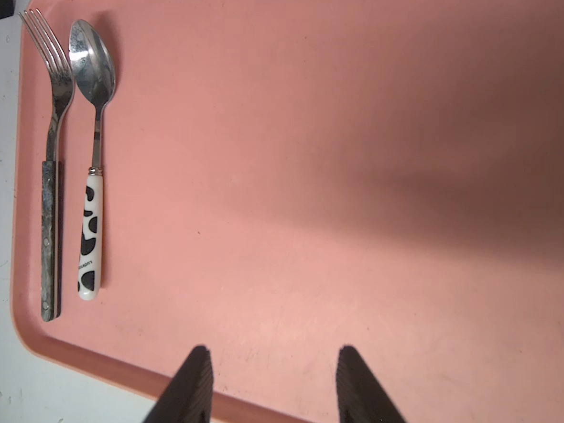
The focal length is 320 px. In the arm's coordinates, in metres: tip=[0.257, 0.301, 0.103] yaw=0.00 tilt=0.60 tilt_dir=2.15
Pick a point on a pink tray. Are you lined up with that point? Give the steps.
Pink tray: pixel (359, 143)
Going straight down, the gripper lands at: (331, 283)
Offset right in the picture ≈ 0.015 m
Offset up in the picture ≈ 0.073 m
Picture right, in the arm's axes = (cos(yaw), sin(yaw)) = (cos(0.00), sin(0.00)) = (1.000, 0.000)
Picture up, in the arm's axes = (-sin(yaw), cos(yaw)) = (0.000, 1.000)
Move = offset right × picture right + offset up × picture up = 0.015 × (1.000, 0.000) + 0.073 × (0.000, 1.000) = (0.015, 0.073) m
Goal = tip + move = (0.257, 0.301) + (0.015, 0.073) = (0.272, 0.374) m
Length of the move = √(0.015² + 0.073²) = 0.075 m
Lined up (within 0.02 m)? 0.075 ≥ 0.02, so no
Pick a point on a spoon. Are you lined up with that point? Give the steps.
Spoon: pixel (93, 70)
Going straight down, the gripper lands at: (331, 283)
Offset right in the picture ≈ -0.165 m
Offset up in the picture ≈ 0.126 m
Picture right, in the arm's axes = (cos(yaw), sin(yaw)) = (cos(0.00), sin(0.00)) = (1.000, 0.000)
Picture up, in the arm's axes = (-sin(yaw), cos(yaw)) = (0.000, 1.000)
Move = offset right × picture right + offset up × picture up = -0.165 × (1.000, 0.000) + 0.126 × (0.000, 1.000) = (-0.165, 0.126) m
Goal = tip + move = (0.257, 0.301) + (-0.165, 0.126) = (0.092, 0.427) m
Length of the move = √((-0.165)² + 0.126²) = 0.208 m
Lined up (within 0.02 m)? 0.208 ≥ 0.02, so no
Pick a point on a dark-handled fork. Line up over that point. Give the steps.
Dark-handled fork: pixel (56, 119)
Going straight down, the gripper lands at: (331, 283)
Offset right in the picture ≈ -0.214 m
Offset up in the picture ≈ 0.099 m
Picture right, in the arm's axes = (cos(yaw), sin(yaw)) = (cos(0.00), sin(0.00)) = (1.000, 0.000)
Picture up, in the arm's axes = (-sin(yaw), cos(yaw)) = (0.000, 1.000)
Move = offset right × picture right + offset up × picture up = -0.214 × (1.000, 0.000) + 0.099 × (0.000, 1.000) = (-0.214, 0.099) m
Goal = tip + move = (0.257, 0.301) + (-0.214, 0.099) = (0.043, 0.400) m
Length of the move = √((-0.214)² + 0.099²) = 0.236 m
Lined up to begin with (within 0.02 m)? 0.236 ≥ 0.02, so no
